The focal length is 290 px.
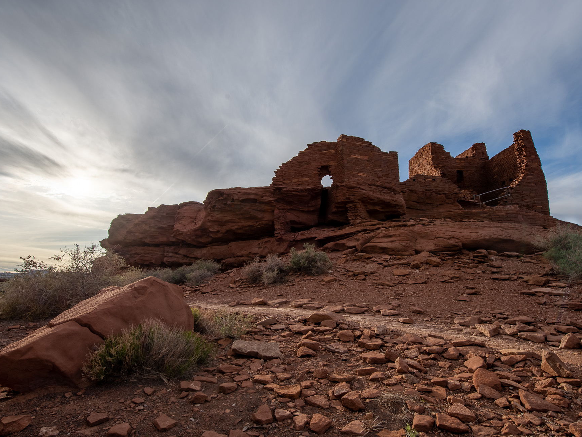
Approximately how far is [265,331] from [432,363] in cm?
233

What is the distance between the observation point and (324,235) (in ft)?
42.6

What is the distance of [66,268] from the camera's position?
7086mm

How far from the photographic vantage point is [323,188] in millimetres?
15117

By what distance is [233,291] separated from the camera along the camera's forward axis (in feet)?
32.8

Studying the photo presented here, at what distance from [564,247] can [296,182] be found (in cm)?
1068

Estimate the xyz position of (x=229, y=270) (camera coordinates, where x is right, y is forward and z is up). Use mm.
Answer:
(-2950, 14426, -2536)

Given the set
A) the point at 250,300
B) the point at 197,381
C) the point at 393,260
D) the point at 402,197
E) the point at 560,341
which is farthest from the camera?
the point at 402,197

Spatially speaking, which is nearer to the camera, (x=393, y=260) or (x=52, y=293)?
(x=52, y=293)

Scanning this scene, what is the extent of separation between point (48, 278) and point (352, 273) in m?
7.58

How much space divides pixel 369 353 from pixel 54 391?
119 inches

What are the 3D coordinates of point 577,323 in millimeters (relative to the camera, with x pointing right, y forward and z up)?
(4365, 4238, -1593)

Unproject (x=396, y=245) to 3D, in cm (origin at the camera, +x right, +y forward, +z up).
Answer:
(380, 1027, -96)

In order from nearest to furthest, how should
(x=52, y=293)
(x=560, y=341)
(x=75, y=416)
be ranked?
1. (x=75, y=416)
2. (x=560, y=341)
3. (x=52, y=293)

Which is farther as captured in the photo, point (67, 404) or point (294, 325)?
point (294, 325)

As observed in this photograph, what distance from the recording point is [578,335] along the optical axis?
12.9ft

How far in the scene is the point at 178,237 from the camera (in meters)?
17.9

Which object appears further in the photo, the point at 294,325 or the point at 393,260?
the point at 393,260

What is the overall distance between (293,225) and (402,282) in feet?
25.3

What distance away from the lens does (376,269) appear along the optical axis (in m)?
9.13

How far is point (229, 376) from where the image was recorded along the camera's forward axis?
3.00m

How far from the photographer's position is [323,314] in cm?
471

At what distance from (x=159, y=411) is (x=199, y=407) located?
0.30 metres
